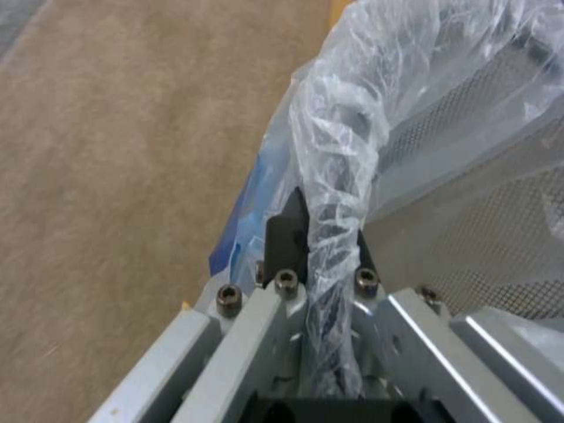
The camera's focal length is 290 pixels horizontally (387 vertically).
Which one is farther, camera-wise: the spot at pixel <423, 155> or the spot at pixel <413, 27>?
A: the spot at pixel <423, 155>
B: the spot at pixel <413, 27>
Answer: A
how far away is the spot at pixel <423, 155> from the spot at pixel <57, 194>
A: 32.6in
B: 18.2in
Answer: B
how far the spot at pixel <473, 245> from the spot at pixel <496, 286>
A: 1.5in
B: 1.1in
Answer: B
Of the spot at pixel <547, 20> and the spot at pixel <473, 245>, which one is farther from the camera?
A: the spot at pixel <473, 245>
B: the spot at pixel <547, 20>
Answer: A
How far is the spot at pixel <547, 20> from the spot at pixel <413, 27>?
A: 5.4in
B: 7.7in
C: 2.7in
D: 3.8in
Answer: C
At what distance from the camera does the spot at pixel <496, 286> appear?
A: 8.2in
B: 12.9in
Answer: A
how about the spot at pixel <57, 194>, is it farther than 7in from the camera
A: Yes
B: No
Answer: A
